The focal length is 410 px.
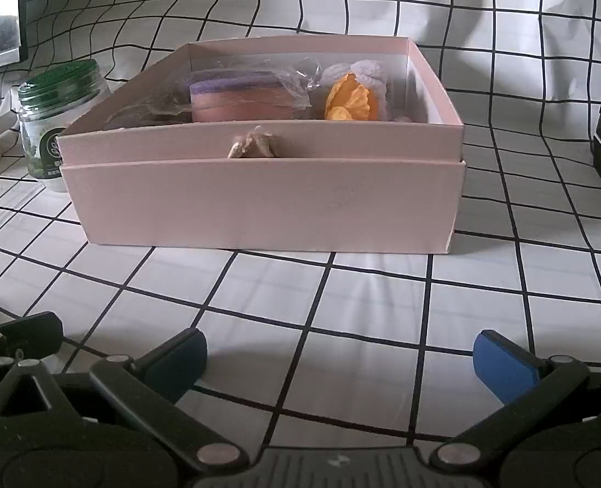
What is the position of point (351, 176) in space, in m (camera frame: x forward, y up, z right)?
(0.166, 0.028, 0.021)

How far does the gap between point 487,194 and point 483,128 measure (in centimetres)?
10.9

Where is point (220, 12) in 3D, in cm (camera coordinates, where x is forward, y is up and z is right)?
(33.4, 21.5, -8.0)

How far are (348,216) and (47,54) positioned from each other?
0.475m

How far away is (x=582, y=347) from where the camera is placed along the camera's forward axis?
5.41 inches

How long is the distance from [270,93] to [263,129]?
7.7 centimetres

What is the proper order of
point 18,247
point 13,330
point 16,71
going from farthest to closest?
point 16,71 → point 18,247 → point 13,330

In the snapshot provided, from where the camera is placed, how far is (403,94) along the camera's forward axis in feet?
0.943

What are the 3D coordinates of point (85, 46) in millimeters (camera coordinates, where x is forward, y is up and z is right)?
(387, 225, -256)

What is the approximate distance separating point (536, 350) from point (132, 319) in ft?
0.544

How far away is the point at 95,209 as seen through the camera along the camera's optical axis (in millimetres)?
194

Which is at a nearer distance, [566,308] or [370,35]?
[566,308]

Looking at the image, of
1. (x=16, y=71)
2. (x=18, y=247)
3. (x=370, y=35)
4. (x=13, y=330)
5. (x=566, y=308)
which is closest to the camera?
(x=13, y=330)

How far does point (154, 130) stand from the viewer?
16.7 centimetres

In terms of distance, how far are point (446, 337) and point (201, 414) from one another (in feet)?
0.310

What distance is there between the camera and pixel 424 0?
0.279 metres

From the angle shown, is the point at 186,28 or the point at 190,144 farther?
the point at 186,28

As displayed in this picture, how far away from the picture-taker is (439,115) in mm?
189

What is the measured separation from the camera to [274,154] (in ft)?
0.556

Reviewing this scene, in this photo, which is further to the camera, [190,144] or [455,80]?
[455,80]

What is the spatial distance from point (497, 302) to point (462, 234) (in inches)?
1.92

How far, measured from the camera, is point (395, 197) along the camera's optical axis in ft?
0.557

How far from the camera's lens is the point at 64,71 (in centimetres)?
25.0
